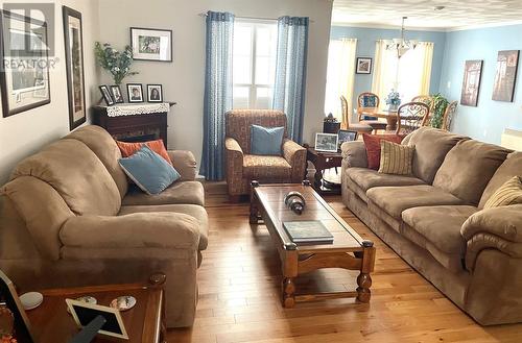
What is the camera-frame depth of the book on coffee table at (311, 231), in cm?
260.7
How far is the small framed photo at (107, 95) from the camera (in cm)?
428.5
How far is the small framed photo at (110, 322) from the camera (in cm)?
149.3
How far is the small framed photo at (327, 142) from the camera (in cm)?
496.1
